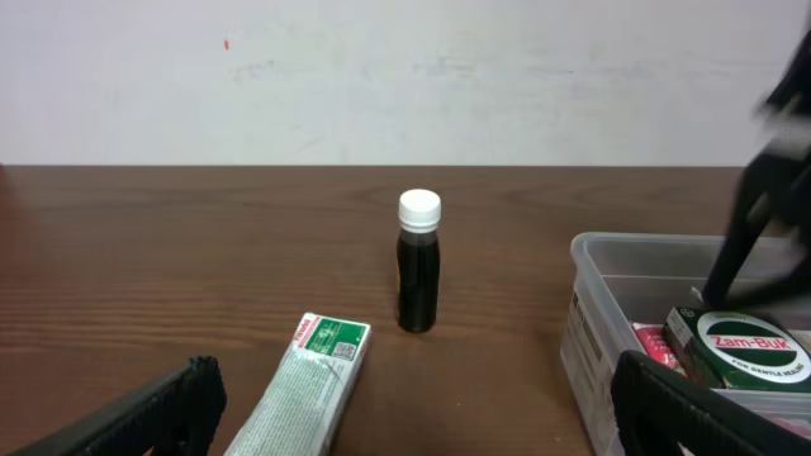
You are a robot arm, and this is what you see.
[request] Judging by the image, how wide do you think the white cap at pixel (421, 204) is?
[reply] 2.8 cm.
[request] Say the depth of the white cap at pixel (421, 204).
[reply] 28.7 cm.
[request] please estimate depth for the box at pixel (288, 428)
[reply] 22.9 cm.
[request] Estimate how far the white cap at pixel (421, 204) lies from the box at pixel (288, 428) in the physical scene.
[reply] 16.0 cm.
